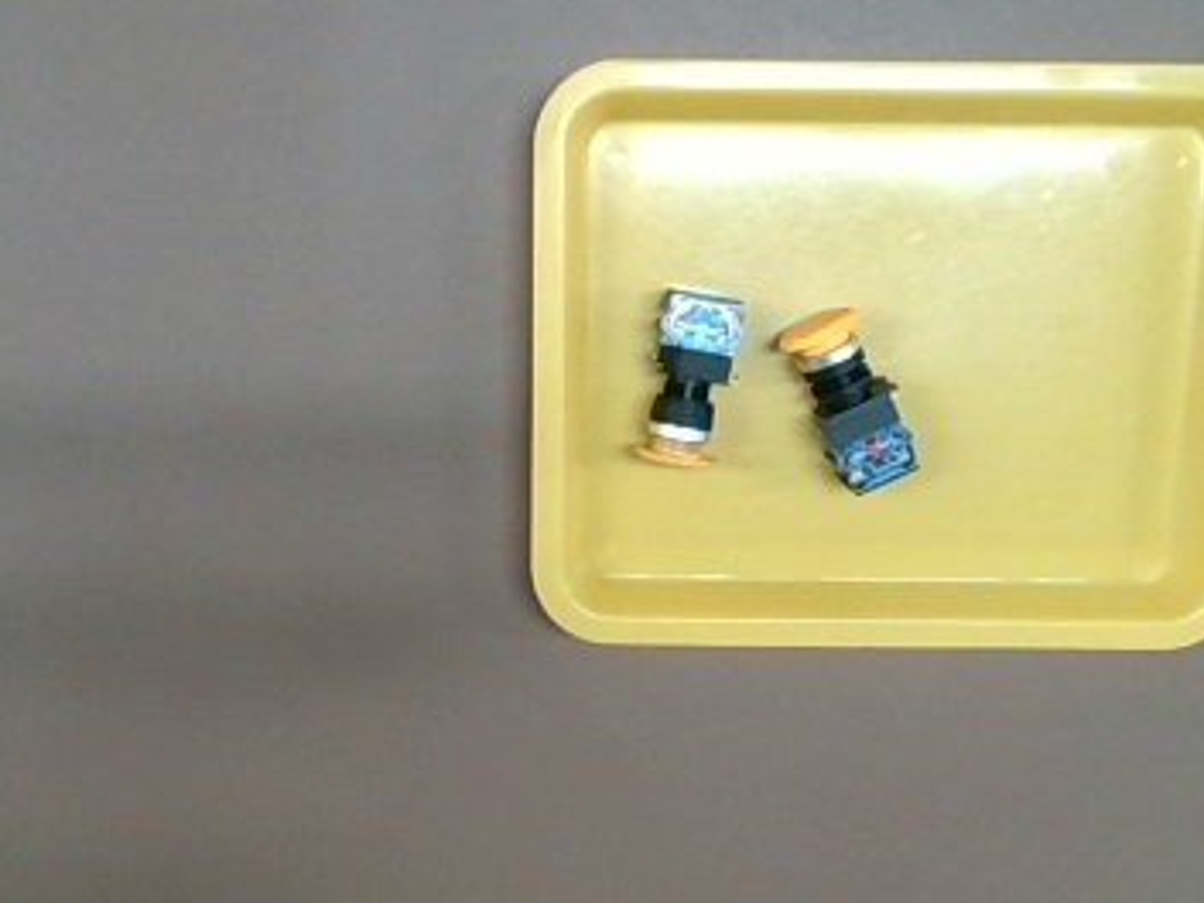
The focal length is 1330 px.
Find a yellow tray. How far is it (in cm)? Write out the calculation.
Pixel: (1055, 237)
Endpoints: (910, 646), (915, 68)
Size in the image = √((915 - 910)² + (646 - 68)²) = 578 px
Actual size ≈ 26.4 cm
Distance = focal length × actual size / size in the image = 1330 × 26.4 / 578 = 60.7 cm
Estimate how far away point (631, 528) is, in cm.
64.2
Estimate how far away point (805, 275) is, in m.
0.617
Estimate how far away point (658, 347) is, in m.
0.624
